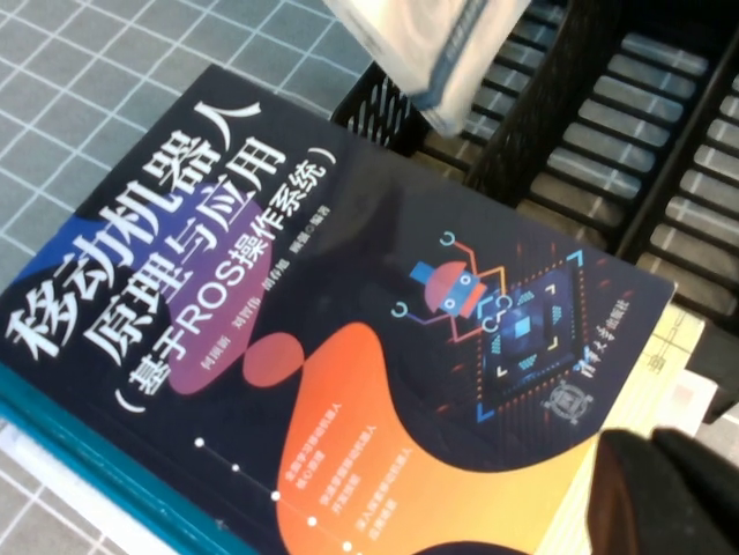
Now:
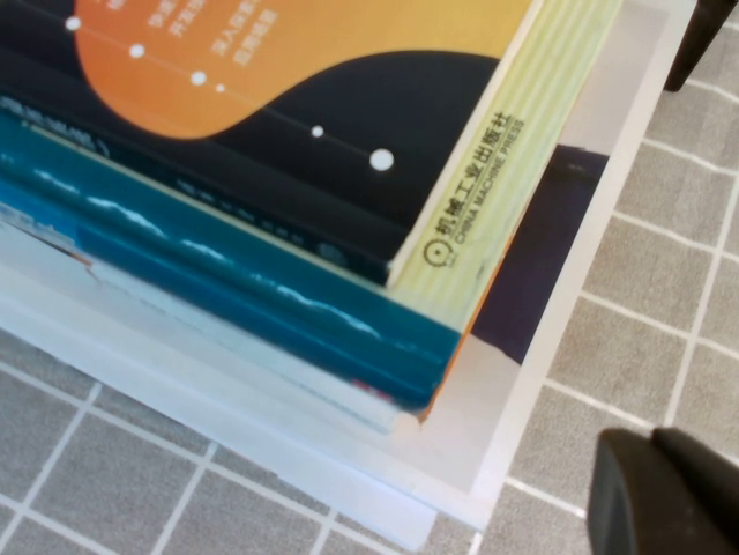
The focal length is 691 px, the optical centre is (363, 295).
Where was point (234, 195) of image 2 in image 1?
out of view
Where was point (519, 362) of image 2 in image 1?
out of view
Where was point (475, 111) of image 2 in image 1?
out of view
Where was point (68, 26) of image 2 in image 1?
[272, 497]
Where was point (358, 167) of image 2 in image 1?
out of view
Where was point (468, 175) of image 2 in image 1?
out of view
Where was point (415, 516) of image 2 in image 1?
out of view
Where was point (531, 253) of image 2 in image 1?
out of view
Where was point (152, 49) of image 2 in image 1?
[321, 521]
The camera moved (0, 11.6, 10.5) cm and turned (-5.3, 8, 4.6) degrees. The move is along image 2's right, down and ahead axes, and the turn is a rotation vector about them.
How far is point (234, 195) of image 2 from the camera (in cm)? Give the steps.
Same point in image 1: out of view, so can't triangulate
Estimated depth: about 14.5 cm
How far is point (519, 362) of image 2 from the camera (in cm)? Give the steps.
Same point in image 1: out of view, so can't triangulate
Estimated depth: about 22.0 cm
